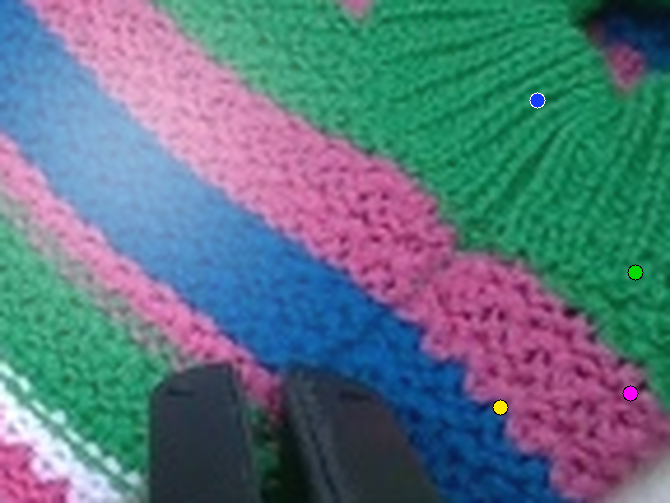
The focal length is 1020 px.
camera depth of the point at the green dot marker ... 9.2 cm
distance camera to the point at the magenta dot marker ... 9.0 cm
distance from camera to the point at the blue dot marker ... 10.1 cm
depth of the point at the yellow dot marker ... 9.0 cm
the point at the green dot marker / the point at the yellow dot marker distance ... 1.6 cm
